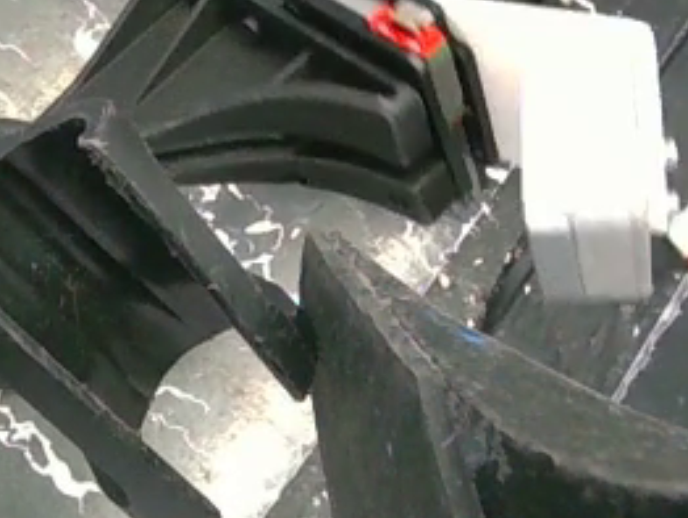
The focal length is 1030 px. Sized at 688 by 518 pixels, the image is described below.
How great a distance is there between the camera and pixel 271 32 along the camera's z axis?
0.891 ft

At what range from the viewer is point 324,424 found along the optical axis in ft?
0.45

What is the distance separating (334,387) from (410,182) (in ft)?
0.51

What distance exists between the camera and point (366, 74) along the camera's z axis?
0.834 feet

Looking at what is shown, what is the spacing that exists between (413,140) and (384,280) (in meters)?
0.14

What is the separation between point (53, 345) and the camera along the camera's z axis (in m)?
0.15

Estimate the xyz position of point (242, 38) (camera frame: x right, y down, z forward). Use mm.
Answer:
(-27, -61, 280)

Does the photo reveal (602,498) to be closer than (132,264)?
Yes

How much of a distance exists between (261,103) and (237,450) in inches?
9.05

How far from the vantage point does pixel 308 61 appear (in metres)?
0.26

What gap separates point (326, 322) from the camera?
13.2 cm

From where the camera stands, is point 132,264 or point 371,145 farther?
point 371,145

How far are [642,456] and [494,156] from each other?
0.21m

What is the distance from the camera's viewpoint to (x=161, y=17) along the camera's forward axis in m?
0.30

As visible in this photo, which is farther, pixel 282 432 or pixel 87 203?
pixel 282 432

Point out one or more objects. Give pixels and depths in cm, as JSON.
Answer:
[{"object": "empty clip", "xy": [17, 235], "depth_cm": 14.4}]

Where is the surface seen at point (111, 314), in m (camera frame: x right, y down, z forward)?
(-0.036, 0.009, 0.157)

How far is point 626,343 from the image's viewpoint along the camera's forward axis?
1.765 feet
